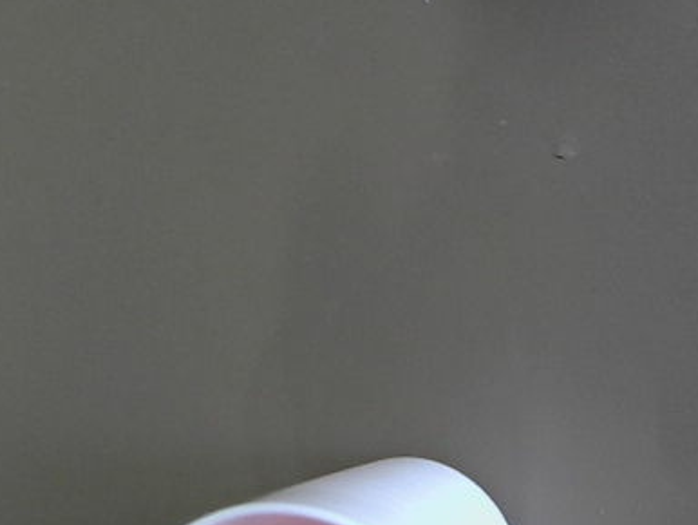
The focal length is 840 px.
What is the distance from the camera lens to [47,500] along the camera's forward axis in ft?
0.899

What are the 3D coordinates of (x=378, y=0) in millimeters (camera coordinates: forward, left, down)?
(235, -8, -75)

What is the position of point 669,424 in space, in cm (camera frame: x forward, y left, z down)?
(20.9, -8.1, 4.1)

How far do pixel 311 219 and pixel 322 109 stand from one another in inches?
1.27

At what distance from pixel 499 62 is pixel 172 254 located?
0.113 metres

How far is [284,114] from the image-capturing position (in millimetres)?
246

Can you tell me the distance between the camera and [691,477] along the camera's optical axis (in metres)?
0.208

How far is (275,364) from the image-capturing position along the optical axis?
24.7cm

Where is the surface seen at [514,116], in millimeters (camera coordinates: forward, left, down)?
(222, -45, -39)

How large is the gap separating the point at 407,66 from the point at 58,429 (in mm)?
155

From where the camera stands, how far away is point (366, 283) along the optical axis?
237mm

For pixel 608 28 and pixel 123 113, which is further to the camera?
pixel 123 113

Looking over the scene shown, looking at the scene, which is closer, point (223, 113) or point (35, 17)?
point (223, 113)

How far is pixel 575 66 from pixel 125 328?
15.5cm

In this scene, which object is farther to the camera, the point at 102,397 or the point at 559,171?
the point at 102,397

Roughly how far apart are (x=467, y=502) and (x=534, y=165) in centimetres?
8.8

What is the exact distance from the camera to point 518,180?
0.222 meters

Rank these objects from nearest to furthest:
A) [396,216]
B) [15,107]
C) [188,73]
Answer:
[396,216], [188,73], [15,107]

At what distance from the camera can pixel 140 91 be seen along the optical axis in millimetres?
263

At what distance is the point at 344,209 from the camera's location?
239 millimetres

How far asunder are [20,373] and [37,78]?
0.309 feet

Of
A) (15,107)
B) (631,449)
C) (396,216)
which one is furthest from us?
(15,107)

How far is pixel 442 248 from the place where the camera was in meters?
0.230
